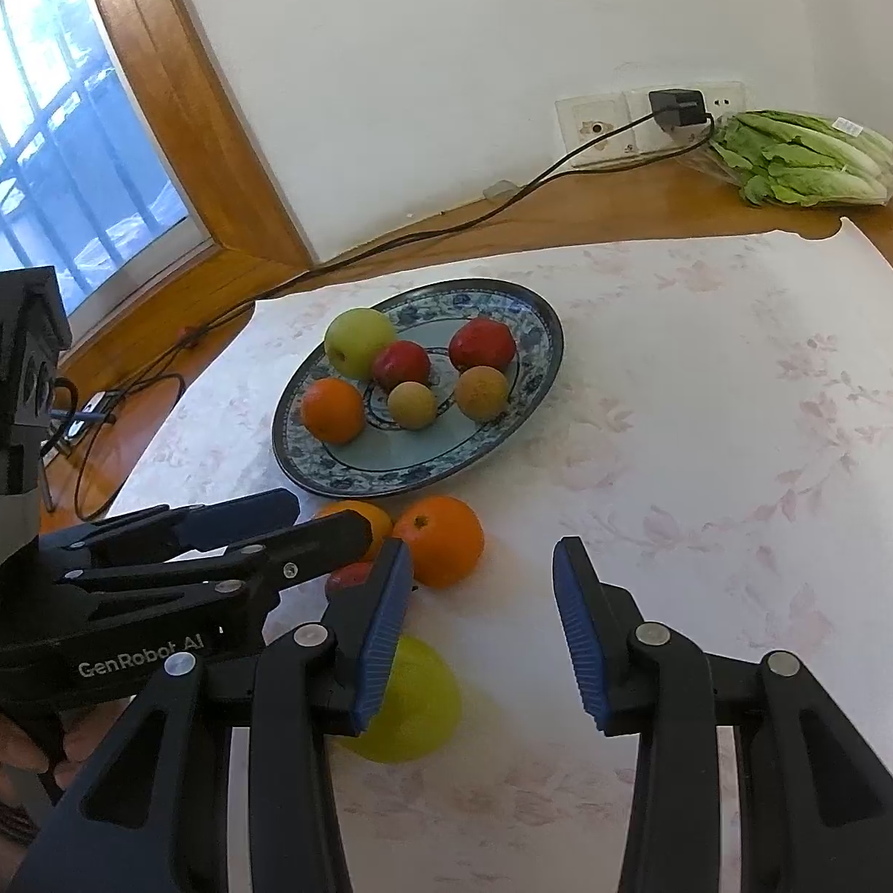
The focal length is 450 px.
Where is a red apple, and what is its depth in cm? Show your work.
Position in the image: (482, 340)
Edges: (449, 345), (514, 343)
Span in the image = √((514 - 449)² + (345 - 343)²) = 65 px
Physical span ≈ 3.4 cm
Distance = focal length × physical span / span in the image = 450 × 3.4 / 65 = 23.5 cm
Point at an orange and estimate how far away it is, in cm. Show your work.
Position in the image: (441, 531)
Edges: (421, 499), (462, 578)
Span in the image = √((462 - 421)² + (578 - 499)²) = 89 px
Physical span ≈ 3.4 cm
Distance = focal length × physical span / span in the image = 450 × 3.4 / 89 = 17.2 cm
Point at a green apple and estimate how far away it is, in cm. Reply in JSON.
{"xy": [360, 334], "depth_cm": 24.9}
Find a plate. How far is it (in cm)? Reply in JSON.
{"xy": [384, 462], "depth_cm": 22.3}
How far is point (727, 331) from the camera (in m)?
0.218
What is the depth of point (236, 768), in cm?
13.4
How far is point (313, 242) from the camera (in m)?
0.479
